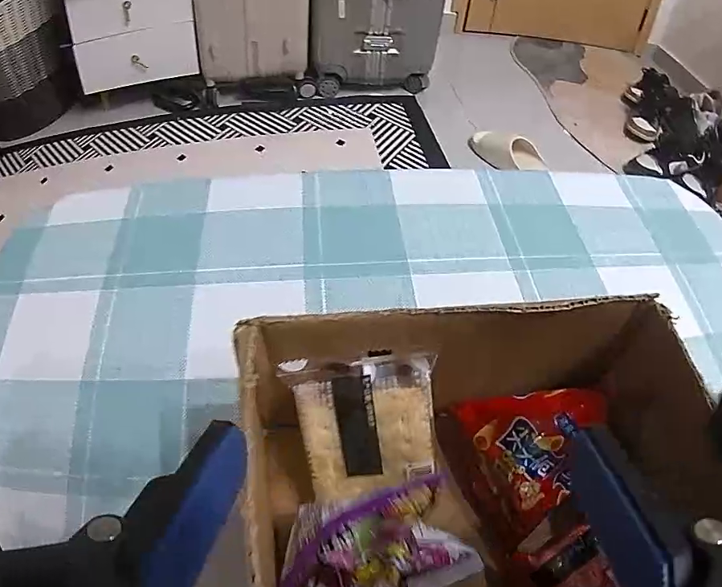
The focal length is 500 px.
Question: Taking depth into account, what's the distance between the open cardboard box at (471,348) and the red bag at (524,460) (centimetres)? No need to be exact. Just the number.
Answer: 7

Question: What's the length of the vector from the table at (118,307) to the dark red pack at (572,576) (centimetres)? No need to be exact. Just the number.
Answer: 37

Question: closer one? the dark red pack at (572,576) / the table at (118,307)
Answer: dark red pack

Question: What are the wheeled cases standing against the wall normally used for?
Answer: They are normally used for carrying clothes and belongings when travelling.

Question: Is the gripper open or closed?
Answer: The gripper is open, with its two fingers wide apart.

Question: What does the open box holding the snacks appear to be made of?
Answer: Brown corrugated cardboard.

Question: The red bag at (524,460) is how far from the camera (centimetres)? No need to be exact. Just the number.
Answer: 26

